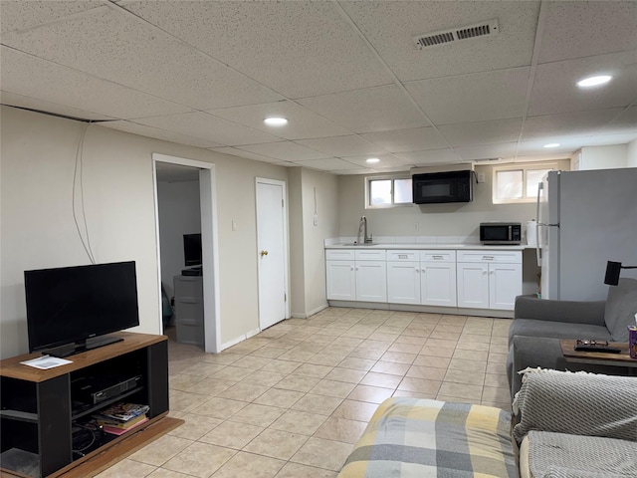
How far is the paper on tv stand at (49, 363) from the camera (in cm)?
246.5
